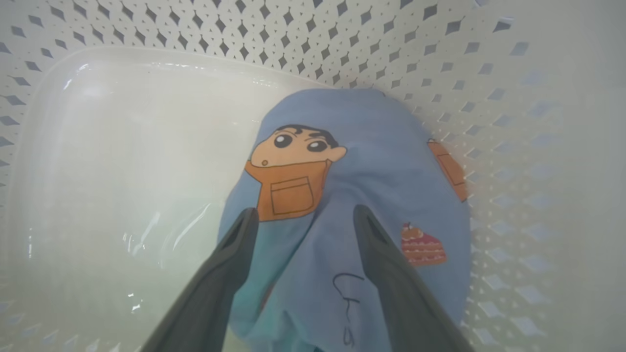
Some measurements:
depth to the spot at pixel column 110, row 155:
17 centimeters
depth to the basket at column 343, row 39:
14 centimeters
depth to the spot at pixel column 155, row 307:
17 centimeters
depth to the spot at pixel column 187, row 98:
18 centimeters
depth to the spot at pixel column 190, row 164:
18 centimeters
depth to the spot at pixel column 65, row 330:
14 centimeters
